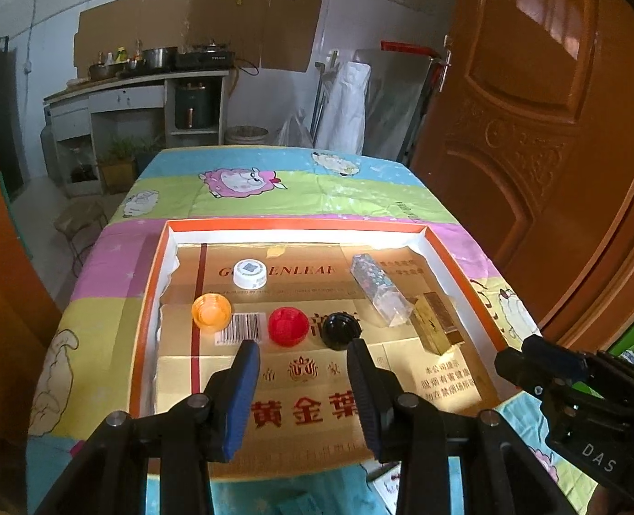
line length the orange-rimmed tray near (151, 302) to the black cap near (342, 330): 15 cm.
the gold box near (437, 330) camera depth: 23 cm.
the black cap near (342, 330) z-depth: 21 cm.
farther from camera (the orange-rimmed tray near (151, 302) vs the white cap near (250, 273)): The white cap.
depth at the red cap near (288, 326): 21 cm.
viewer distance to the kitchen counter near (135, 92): 109 cm.
